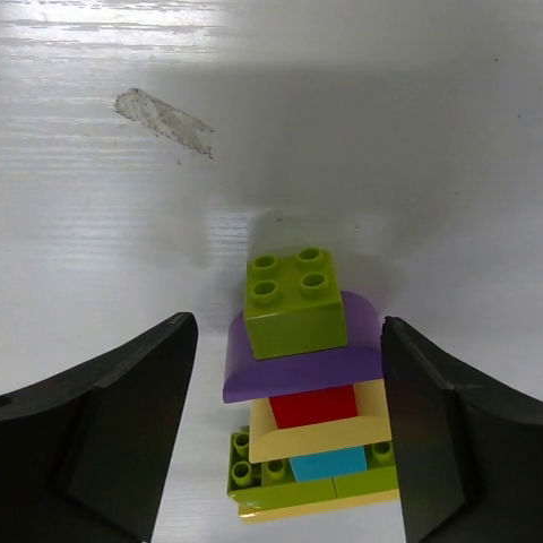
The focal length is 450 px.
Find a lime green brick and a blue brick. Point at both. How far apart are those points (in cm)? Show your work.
Lime green brick: at (294, 308), depth ≈ 14.1 cm
Blue brick: at (344, 460), depth ≈ 18.7 cm
Gap in the image plane ≈ 7.1 cm
Depth gap = 18.7 − 14.1 = 4.6 cm
Straight-line distance = √(gap in the image plane² + depth gap²) = √(7.1² + 4.6²) = 8.5 cm
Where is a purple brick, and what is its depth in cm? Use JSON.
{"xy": [350, 364], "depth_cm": 15.2}
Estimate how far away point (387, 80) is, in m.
0.131
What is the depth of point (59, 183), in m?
0.143
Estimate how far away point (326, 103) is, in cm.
13.4
